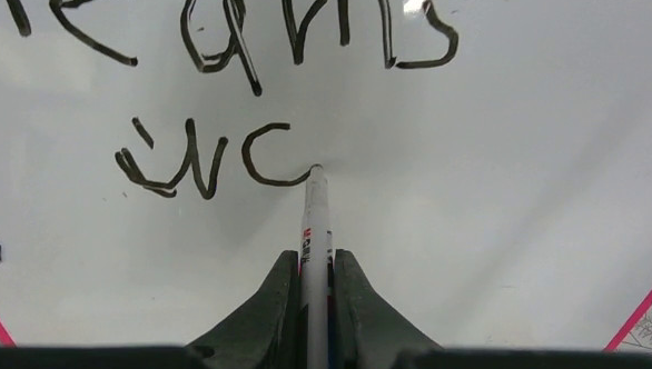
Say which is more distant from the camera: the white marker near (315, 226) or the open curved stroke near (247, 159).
Checking the white marker near (315, 226) against the open curved stroke near (247, 159), the farther from the camera turns out to be the open curved stroke.
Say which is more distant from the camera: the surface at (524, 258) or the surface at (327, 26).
Checking the surface at (524, 258) against the surface at (327, 26), the farther from the camera turns out to be the surface at (524, 258).
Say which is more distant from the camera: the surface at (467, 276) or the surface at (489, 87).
Checking the surface at (467, 276) against the surface at (489, 87), the farther from the camera turns out to be the surface at (467, 276).
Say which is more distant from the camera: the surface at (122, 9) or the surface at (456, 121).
Checking the surface at (122, 9) against the surface at (456, 121), the farther from the camera turns out to be the surface at (456, 121).
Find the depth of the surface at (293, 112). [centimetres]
The surface at (293, 112) is at a depth of 17.2 cm.
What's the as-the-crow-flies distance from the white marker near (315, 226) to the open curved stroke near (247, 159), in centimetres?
The actual distance between the white marker near (315, 226) and the open curved stroke near (247, 159) is close to 4.7 cm.
